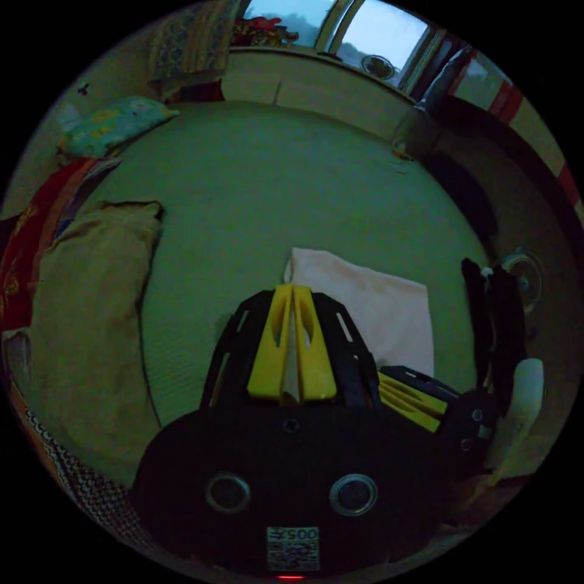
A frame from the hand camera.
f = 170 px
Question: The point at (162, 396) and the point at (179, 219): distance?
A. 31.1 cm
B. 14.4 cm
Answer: A

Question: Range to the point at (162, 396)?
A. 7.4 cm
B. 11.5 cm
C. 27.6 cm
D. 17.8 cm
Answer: D

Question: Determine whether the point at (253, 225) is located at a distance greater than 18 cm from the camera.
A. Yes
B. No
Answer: A

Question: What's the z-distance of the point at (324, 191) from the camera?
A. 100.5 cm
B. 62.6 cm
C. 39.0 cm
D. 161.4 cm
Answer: C

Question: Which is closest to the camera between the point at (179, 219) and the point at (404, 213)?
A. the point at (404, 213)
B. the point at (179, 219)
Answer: B

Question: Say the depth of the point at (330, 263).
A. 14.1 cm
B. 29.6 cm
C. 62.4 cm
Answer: B

